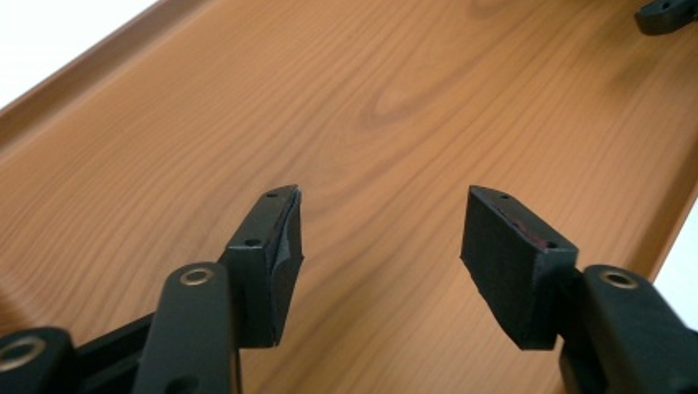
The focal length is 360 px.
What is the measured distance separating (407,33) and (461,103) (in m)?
0.051

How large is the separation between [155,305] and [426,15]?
20.1 cm

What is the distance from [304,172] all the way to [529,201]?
4.31 inches

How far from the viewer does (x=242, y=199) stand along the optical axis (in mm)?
162

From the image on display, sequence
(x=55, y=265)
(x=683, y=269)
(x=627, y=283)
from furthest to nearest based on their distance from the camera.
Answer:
(x=683, y=269) → (x=55, y=265) → (x=627, y=283)

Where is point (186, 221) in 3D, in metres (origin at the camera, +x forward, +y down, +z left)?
(0.157, 0.011, 0.071)

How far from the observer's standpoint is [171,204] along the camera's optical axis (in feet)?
0.520

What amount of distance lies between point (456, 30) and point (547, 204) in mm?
108

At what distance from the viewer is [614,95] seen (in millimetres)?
201

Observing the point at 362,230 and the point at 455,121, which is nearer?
the point at 362,230

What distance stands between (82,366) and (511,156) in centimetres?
18.2

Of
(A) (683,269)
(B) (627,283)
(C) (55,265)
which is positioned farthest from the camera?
(A) (683,269)

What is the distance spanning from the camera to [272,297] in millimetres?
77

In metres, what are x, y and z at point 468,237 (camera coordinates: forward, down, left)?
(0.102, 0.012, -0.034)

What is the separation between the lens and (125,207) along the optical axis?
0.156 metres

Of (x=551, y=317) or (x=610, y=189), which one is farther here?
(x=610, y=189)

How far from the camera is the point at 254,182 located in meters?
0.165

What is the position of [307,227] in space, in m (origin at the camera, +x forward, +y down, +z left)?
(0.160, 0.014, 0.018)

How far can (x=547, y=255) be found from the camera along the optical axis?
0.071 meters

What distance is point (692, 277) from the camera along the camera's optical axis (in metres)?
0.172

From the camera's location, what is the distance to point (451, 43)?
19.9 cm

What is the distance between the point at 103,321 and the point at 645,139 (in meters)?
0.276
